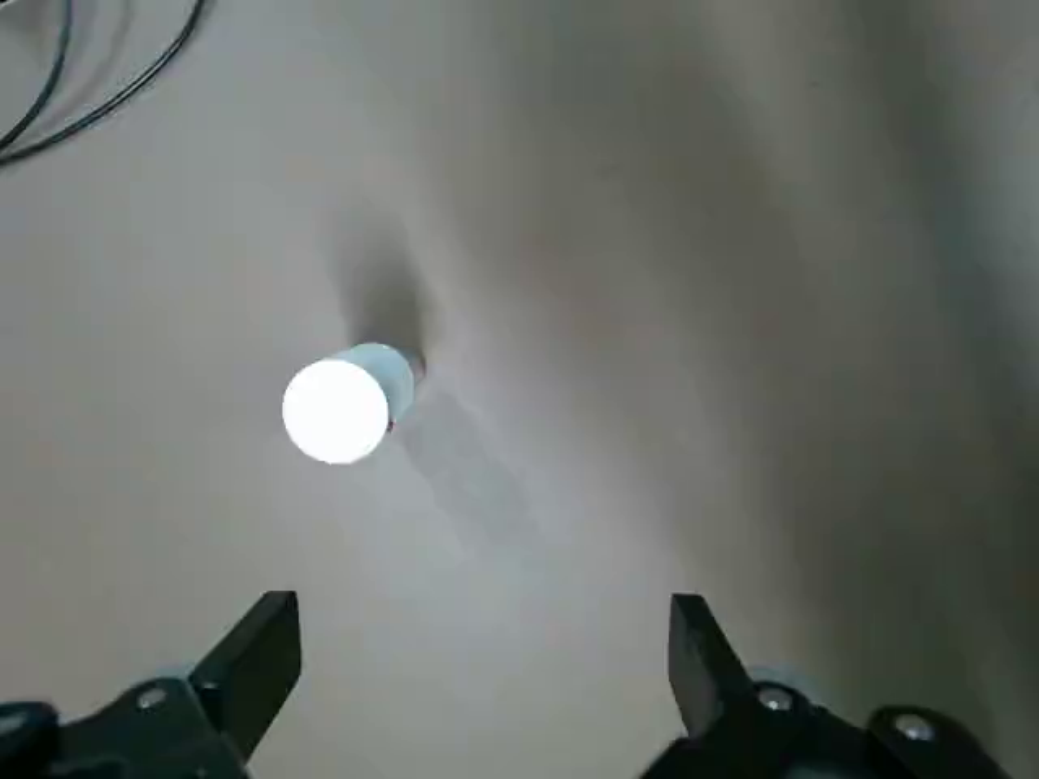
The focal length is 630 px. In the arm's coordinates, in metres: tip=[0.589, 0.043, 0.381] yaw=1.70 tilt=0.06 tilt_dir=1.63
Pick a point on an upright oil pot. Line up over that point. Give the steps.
Upright oil pot: pixel (338, 408)
Where the gripper would land: (494, 399)
Offset right in the image ≈ -0.087 m
Offset up in the image ≈ 0.019 m
Image right, in the arm's axes = (cos(yaw), sin(yaw)) = (cos(1.70), sin(1.70)) = (-0.129, 0.992)
Image up, in the arm's axes = (-sin(yaw), cos(yaw)) = (-0.992, -0.129)
Move = offset right × image right + offset up × image up = -0.087 × (-0.129, 0.992) + 0.019 × (-0.992, -0.129) = (-0.008, -0.089) m
Target = tip + move = (0.589, 0.043) + (-0.008, -0.089) = (0.581, -0.046) m
Length of the move = √((-0.008)² + (-0.089)²) = 0.089 m
Lined up to begin with (within 0.02 m)? 0.089 ≥ 0.02, so no
